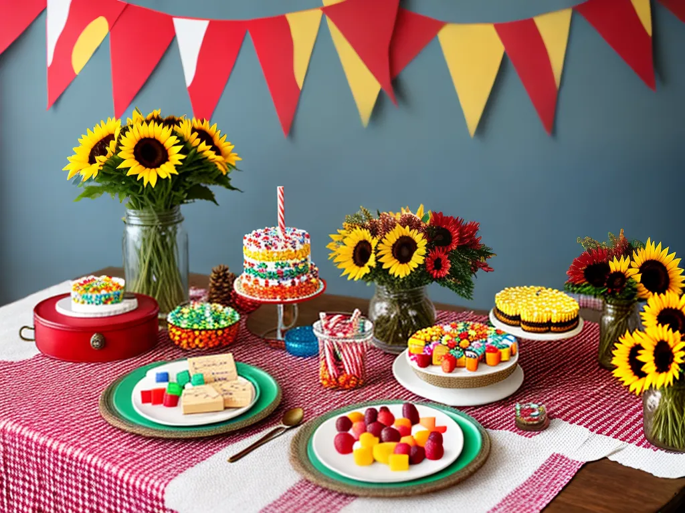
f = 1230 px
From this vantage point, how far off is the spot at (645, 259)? 2.099 meters
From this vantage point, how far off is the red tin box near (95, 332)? 2.251 meters
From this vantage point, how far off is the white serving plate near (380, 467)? 1.853 meters
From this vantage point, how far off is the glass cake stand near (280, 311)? 2.376 meters
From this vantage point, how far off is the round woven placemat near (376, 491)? 1.800 meters
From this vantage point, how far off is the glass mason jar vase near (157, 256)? 2.441 meters
